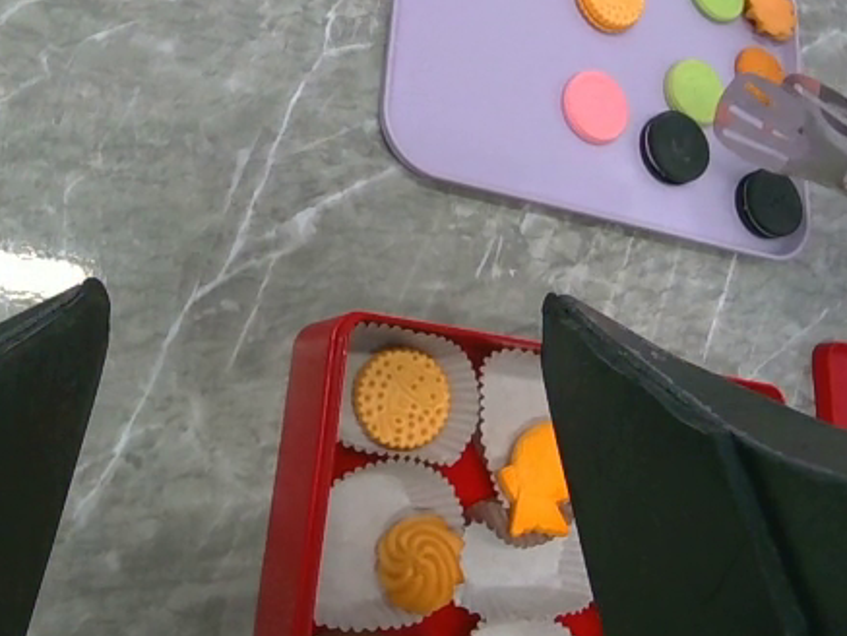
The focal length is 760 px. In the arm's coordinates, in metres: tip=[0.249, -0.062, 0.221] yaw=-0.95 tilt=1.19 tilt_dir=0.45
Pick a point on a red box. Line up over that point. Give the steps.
Red box: at (313, 458)
Where the gripper would land: (158, 373)
Gap right in the image ≈ 0.057 m
Gap up in the image ≈ -0.035 m
Image right, in the arm's axes = (cos(yaw), sin(yaw)) = (cos(-0.95), sin(-0.95)) = (0.582, -0.813)
Image up, in the arm's axes = (-sin(yaw), cos(yaw)) = (0.813, 0.582)
Move = gap right * image right + gap up * image up = 0.057 * (0.582, -0.813) + (-0.035) * (0.813, 0.582) = (0.005, -0.067) m
Goal = tip + move = (0.249, -0.062) + (0.005, -0.067) = (0.254, -0.129) m
Distance to move = sqrt(0.005^2 + (-0.067)^2) = 0.067 m
Lined up already (within 0.02 m)? 0.067 >= 0.02, so no
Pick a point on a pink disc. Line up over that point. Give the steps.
Pink disc: at (594, 99)
Where the gripper would land: (158, 373)
Gap right in the image ≈ 0.241 m
Gap up in the image ≈ 0.169 m
Image right, in the arm's axes = (cos(yaw), sin(yaw)) = (cos(-0.95), sin(-0.95)) = (0.582, -0.813)
Image up, in the arm's axes = (-sin(yaw), cos(yaw)) = (0.813, 0.582)
Move = gap right * image right + gap up * image up = 0.241 * (0.582, -0.813) + 0.169 * (0.813, 0.582) = (0.278, -0.098) m
Goal = tip + move = (0.249, -0.062) + (0.278, -0.098) = (0.527, -0.160) m
Distance to move = sqrt(0.278^2 + (-0.098)^2) = 0.295 m
Lined up already (within 0.02 m)? 0.295 >= 0.02, so no
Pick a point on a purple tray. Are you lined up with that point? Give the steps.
Purple tray: at (491, 35)
Where the gripper would land: (158, 373)
Gap right in the image ≈ 0.174 m
Gap up in the image ≈ 0.200 m
Image right, in the arm's axes = (cos(yaw), sin(yaw)) = (cos(-0.95), sin(-0.95)) = (0.582, -0.813)
Image up, in the arm's axes = (-sin(yaw), cos(yaw)) = (0.813, 0.582)
Move = gap right * image right + gap up * image up = 0.174 * (0.582, -0.813) + 0.200 * (0.813, 0.582) = (0.264, -0.025) m
Goal = tip + move = (0.249, -0.062) + (0.264, -0.025) = (0.513, -0.087) m
Distance to move = sqrt(0.264^2 + (-0.025)^2) = 0.265 m
Lined up (within 0.02 m)? 0.265 >= 0.02, so no
